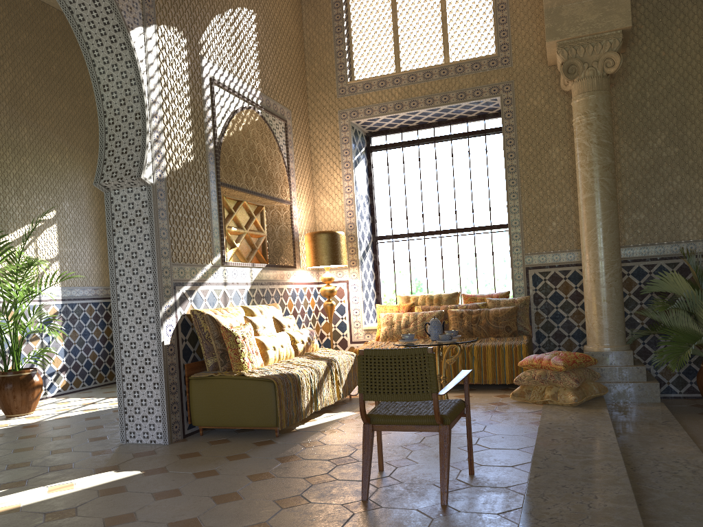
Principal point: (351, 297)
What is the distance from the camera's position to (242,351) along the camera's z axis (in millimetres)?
7549

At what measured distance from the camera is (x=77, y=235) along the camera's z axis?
12812 millimetres

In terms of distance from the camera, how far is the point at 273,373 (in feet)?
24.4

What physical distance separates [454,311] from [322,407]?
129 inches

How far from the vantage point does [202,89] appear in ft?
27.6

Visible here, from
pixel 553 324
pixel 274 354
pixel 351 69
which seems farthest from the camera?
pixel 351 69

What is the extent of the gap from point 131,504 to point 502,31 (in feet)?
31.4

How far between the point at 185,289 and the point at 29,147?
6427mm

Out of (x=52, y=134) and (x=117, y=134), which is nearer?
(x=117, y=134)

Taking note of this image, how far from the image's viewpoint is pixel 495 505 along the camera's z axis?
456 centimetres

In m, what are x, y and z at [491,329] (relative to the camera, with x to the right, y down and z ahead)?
(2.31, 0.53, 10.06)

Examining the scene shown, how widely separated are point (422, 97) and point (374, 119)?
1.00 m

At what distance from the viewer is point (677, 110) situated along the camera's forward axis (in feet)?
32.0

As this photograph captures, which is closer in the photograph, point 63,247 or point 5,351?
point 5,351

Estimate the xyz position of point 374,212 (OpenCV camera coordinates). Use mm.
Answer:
(474, -1752, 12517)

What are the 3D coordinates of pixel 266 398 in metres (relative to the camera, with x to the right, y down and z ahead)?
(-1.01, 1.19, 7.19)

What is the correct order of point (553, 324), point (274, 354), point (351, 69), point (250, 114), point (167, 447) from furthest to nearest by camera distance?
1. point (351, 69)
2. point (553, 324)
3. point (250, 114)
4. point (274, 354)
5. point (167, 447)

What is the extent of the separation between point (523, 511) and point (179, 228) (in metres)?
5.36

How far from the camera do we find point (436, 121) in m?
12.0

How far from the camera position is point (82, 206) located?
13.0 metres

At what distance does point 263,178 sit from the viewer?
32.6 ft

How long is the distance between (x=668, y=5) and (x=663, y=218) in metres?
3.41

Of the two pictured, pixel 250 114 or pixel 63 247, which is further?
pixel 63 247
